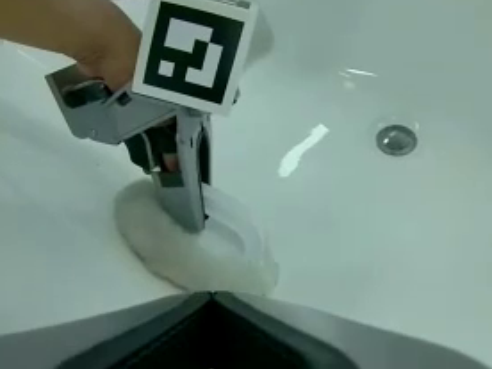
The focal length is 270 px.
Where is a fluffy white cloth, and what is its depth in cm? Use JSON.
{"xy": [227, 257], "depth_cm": 24.2}
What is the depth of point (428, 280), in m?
0.257
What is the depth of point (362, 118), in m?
0.446
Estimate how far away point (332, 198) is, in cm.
38.4
